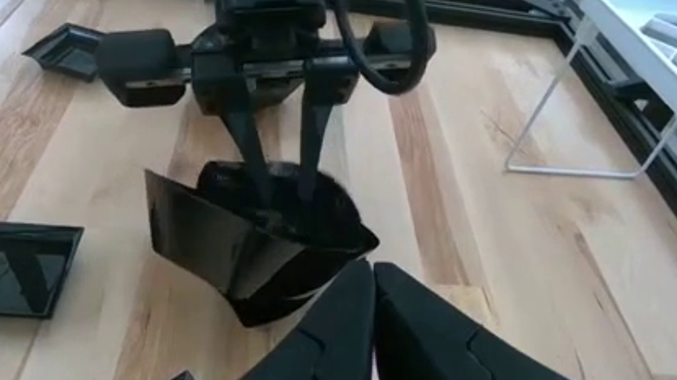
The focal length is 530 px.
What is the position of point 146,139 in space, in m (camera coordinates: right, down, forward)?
(-0.146, -0.038, 0.393)

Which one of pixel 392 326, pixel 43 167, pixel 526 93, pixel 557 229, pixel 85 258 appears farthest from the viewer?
pixel 526 93

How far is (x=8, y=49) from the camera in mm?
445

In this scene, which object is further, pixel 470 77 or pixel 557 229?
pixel 470 77

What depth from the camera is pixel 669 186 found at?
1.492 ft

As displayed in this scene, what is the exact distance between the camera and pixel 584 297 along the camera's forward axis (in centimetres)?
35.6

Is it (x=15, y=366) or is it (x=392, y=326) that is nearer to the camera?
(x=392, y=326)

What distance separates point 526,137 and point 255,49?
11.72 inches

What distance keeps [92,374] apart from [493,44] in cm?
53.3

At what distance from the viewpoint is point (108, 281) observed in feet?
0.98

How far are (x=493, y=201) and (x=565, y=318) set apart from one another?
106 millimetres

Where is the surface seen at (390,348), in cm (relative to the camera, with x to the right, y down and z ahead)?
(0.8, 2.6, 8.6)

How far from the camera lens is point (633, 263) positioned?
1.280 ft

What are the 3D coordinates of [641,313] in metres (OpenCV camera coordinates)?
(0.203, 0.083, 0.356)

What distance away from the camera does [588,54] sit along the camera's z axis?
1.950 feet

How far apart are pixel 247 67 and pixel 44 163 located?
17.6cm

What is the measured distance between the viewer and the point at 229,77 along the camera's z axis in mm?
276

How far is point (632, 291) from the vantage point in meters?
0.37

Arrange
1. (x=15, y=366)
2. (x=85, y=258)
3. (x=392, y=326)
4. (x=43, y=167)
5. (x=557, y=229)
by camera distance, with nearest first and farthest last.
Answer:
(x=392, y=326)
(x=15, y=366)
(x=85, y=258)
(x=43, y=167)
(x=557, y=229)

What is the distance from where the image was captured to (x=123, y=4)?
0.54m

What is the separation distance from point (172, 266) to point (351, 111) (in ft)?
0.72

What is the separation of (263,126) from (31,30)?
243 millimetres

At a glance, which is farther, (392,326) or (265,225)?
(265,225)
